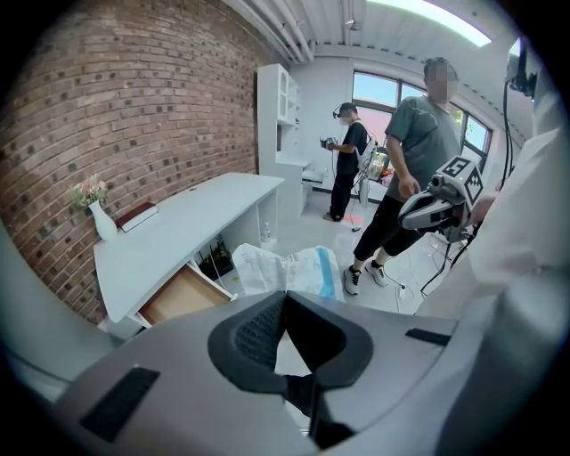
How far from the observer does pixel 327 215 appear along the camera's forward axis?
224.2 cm

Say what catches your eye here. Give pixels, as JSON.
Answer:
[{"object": "packet", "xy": [289, 267]}]

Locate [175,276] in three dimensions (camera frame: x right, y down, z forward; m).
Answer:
(-0.564, 0.261, 0.539)

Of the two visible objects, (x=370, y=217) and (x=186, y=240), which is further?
(x=370, y=217)

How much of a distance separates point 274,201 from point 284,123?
1523 mm

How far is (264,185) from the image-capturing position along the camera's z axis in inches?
39.83

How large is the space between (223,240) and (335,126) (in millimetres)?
3000

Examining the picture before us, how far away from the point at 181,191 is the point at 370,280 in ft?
6.279

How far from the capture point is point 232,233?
125.4 centimetres

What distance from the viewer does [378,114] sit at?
7.069 feet

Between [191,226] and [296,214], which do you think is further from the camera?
[296,214]

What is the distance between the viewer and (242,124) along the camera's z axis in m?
1.407

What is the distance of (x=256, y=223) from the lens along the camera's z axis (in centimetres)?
104.0

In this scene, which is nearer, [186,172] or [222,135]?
[186,172]

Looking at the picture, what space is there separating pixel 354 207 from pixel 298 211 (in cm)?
135.4

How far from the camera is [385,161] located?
8.647ft

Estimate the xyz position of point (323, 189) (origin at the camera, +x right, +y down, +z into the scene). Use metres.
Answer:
(0.872, -0.867, 3.150)

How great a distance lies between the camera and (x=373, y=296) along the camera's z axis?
1.037m
